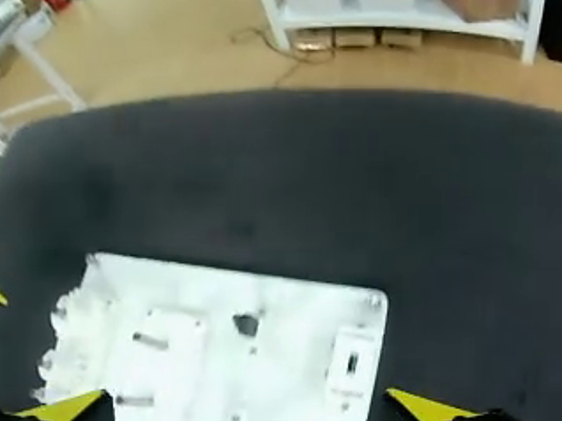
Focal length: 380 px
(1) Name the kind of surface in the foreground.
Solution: A dark tabletop
(2) How far away does the board at [299, 331] sit from the point where this was shot, in m?
Solution: about 0.269 m
(3) If you stretched a string from the surface at [373, 84] straight to the board at [299, 331], how long would it be, in m?
Solution: about 1.270 m
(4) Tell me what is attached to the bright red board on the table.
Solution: The board on the table is white, not red, and it has a few small fittings and metal pegs on it.
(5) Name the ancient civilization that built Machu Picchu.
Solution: The Inca
(6) What distance is the surface at [255, 137] from the camera at, in m?
Solution: about 0.386 m
(7) How much farther from the viewer is the surface at [349, 195] than the surface at [315, 349], in m?
Solution: about 0.064 m
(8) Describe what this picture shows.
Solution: A white board with small fittings lies on a dark table between yellow-and-black gripper tips, with a light brown floor and a white shelf in the background.
